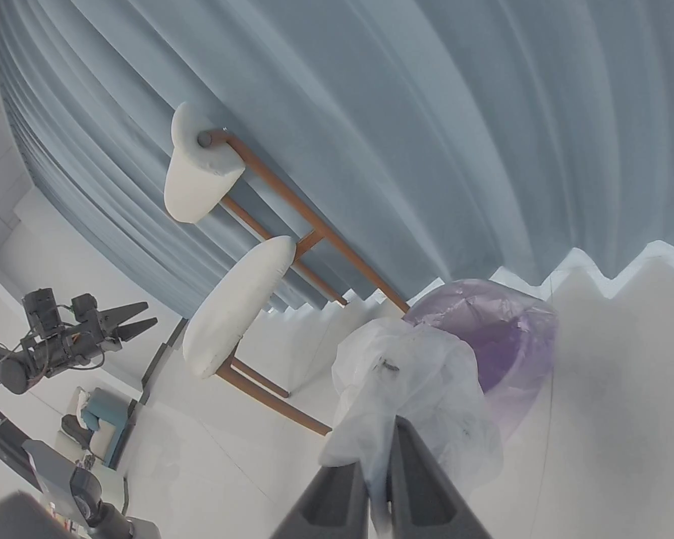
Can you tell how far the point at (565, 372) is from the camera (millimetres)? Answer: 360
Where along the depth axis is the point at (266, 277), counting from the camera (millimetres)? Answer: 518
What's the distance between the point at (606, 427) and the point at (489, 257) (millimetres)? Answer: 448
